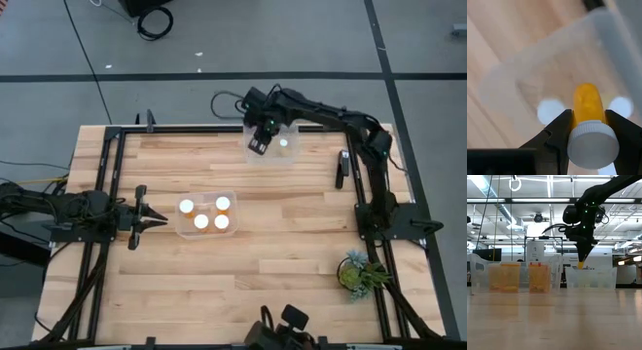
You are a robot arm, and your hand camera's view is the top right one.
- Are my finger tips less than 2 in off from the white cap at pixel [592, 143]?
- Yep
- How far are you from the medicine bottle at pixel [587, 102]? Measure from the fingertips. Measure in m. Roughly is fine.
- Approximately 0.01 m
